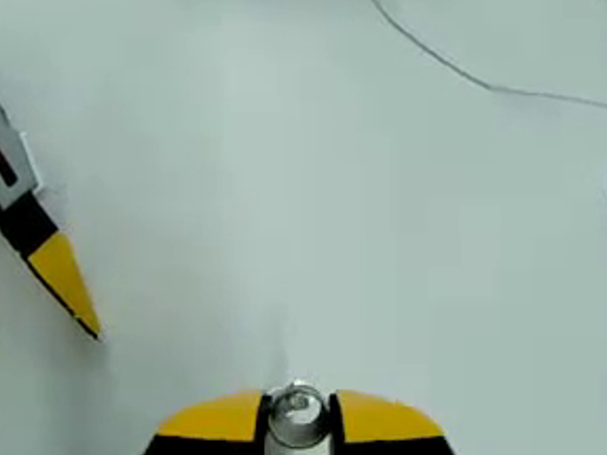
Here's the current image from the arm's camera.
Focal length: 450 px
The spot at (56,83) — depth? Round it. 27 centimeters
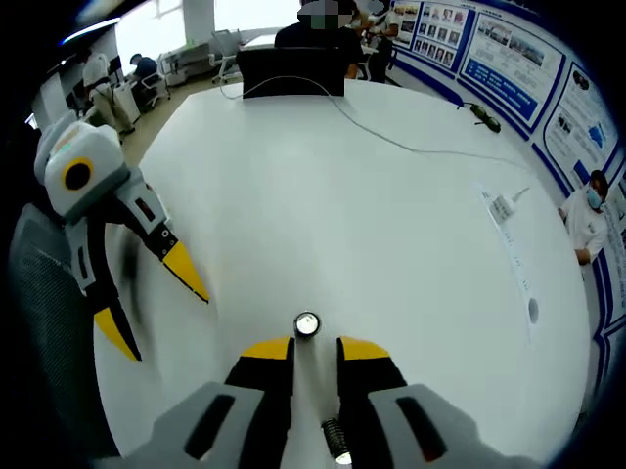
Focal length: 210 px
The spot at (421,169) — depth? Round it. 27 centimeters
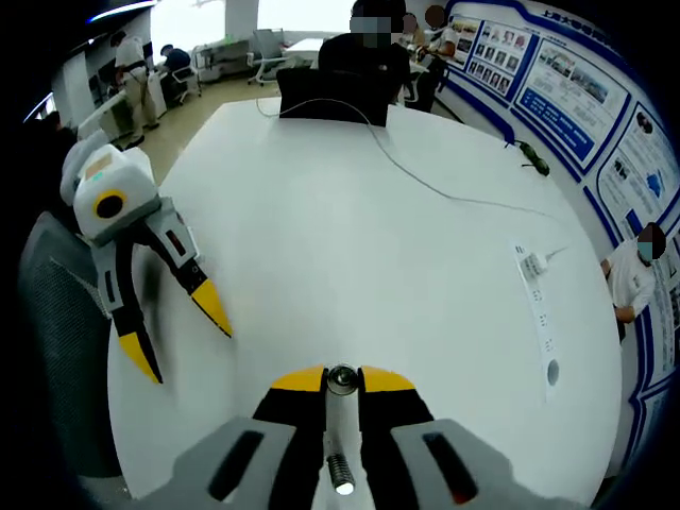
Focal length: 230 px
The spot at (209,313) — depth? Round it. 16 centimeters
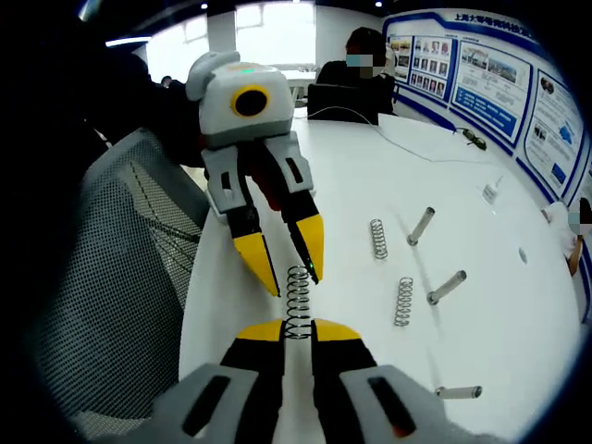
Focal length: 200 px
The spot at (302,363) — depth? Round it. 14 centimeters
